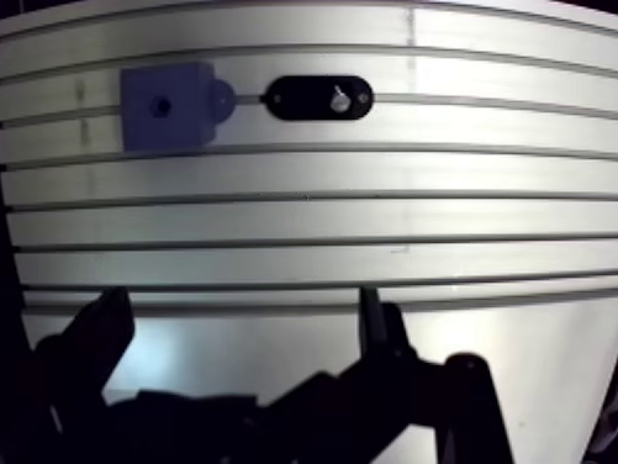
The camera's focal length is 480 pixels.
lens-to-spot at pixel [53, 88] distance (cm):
44
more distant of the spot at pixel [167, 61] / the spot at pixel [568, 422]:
spot at pixel [568, 422]
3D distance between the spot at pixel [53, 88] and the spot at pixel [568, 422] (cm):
80
